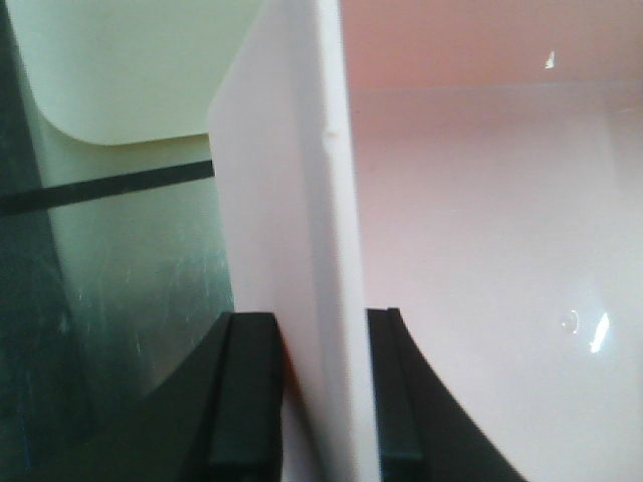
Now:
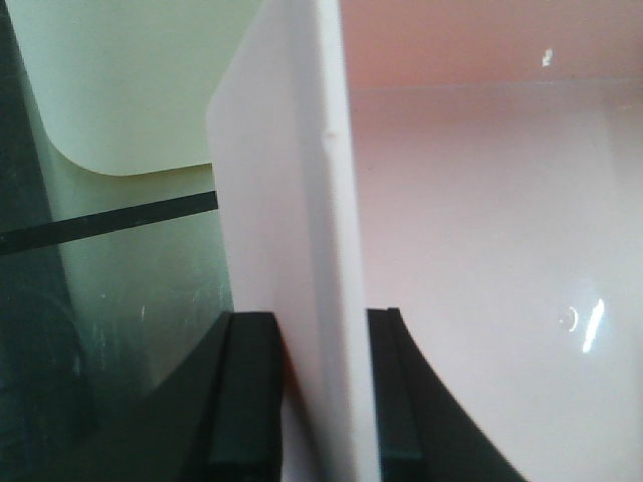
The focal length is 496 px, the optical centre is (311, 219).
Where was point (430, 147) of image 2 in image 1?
[426, 134]
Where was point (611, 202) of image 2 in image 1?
[609, 193]
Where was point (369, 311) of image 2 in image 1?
on the gripper
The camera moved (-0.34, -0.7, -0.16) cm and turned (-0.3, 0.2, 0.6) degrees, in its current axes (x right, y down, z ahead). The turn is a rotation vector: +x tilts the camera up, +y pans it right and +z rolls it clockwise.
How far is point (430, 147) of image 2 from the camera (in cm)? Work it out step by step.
Same point in image 1: (426, 134)
Lens distortion: small
With the camera's turn undone = (426, 134) rotated by (0.3, -0.2, -0.6) degrees = (423, 130)
Parallax in y = 130 - 147 = -17 px
Pixels from centre = 130 - 219 = -89 px
Depth = (focal length * move down - pixels from centre * move ahead) / parallax = (496 * (-0.7) - (-89) * (-0.16)) / (-17) = (-347.2 - 14.24) / (-17) = -361.44 / (-17) = 21.3 cm
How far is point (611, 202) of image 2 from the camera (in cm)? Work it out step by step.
Same point in image 1: (609, 193)
Lens distortion: small
With the camera's turn undone = (609, 193) rotated by (0.3, -0.2, -0.6) degrees = (606, 187)
Parallax in y = 187 - 202 = -15 px
Pixels from centre = 187 - 219 = -32 px
Depth = (focal length * move down - pixels from centre * move ahead) / parallax = (496 * (-0.7) - (-32) * (-0.16)) / (-15) = (-347.2 - 5.12) / (-15) = -352.32 / (-15) = 23.5 cm
